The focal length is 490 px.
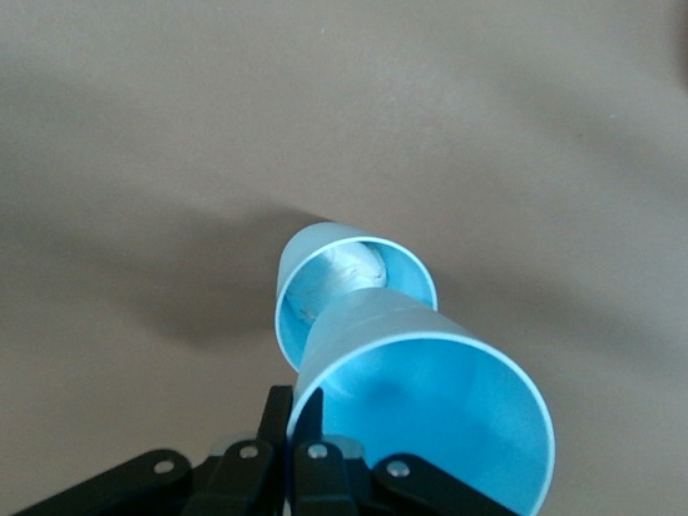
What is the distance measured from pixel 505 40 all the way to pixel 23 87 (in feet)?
0.866

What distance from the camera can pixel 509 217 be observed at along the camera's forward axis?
317 millimetres

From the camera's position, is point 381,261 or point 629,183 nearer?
point 381,261

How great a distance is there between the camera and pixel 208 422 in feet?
1.017

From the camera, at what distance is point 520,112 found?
0.980 ft

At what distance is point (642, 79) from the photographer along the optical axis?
0.310m

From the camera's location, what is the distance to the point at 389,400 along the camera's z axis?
0.215 metres

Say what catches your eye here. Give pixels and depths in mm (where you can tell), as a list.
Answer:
- paler cup (340,289)
- held cup (422,408): 203 mm

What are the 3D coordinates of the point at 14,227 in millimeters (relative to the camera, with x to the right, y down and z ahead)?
(-177, -16, 253)

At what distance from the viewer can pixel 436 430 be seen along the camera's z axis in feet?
0.628

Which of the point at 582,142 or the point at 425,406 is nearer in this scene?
the point at 425,406

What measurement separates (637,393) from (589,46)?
262mm

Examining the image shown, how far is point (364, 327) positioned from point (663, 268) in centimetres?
30.5

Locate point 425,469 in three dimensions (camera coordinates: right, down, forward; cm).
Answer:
(1.8, 4.8, 11.2)

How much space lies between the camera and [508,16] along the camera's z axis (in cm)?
28.0

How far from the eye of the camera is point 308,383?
0.133m

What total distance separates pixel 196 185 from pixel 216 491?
0.659ft

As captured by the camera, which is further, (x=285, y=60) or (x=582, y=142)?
(x=582, y=142)
